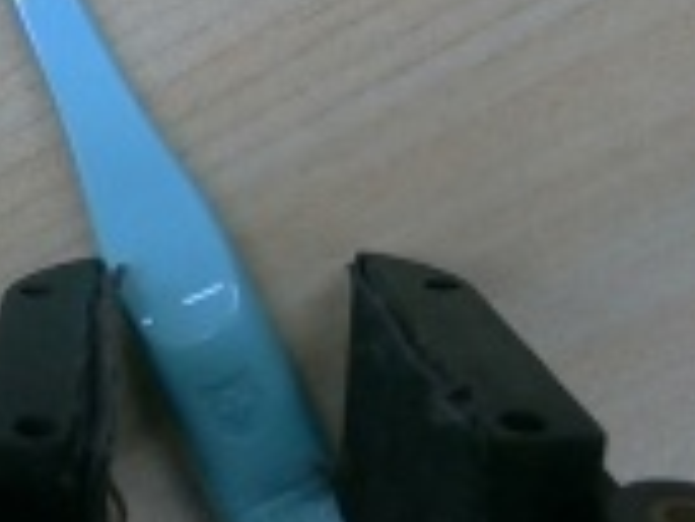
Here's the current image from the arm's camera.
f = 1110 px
The camera sees the point at (687,63) at a depth of 11 cm.
The camera sees the point at (388,22) at a depth of 11 cm.
The camera sees the point at (606,235) at a depth of 11 cm.
The camera sees the point at (7,2) at a depth of 10 cm.
The camera sees the point at (530,453) at a depth of 7 cm.
The camera sees the point at (149,281) at a depth of 10 cm.
From where the picture was taken, the point at (12,453) is about 7 cm away.
